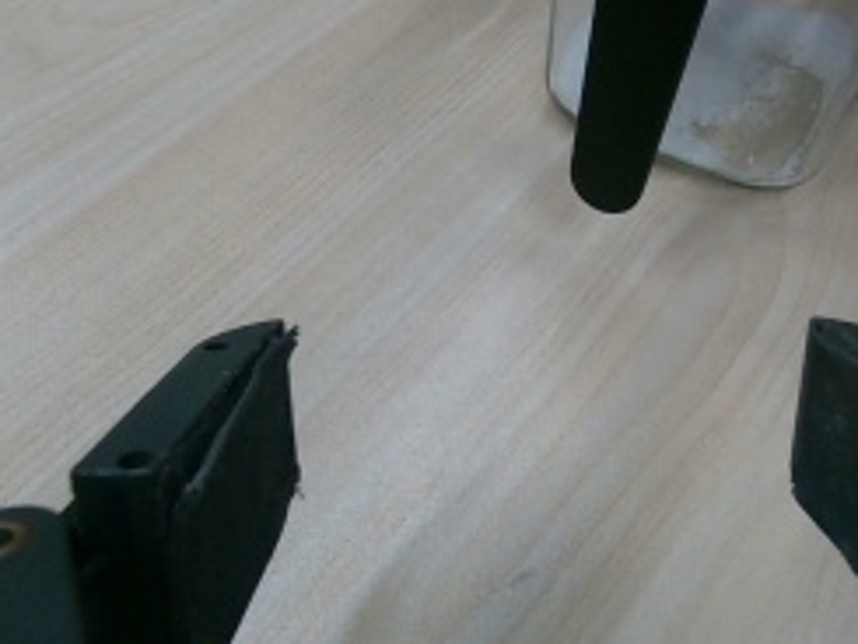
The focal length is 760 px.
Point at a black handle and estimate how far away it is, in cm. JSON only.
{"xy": [632, 50], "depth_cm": 13.0}
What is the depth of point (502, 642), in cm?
12.8
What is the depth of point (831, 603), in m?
0.13
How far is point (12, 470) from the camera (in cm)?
14.4
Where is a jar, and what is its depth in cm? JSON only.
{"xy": [751, 57], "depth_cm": 15.5}
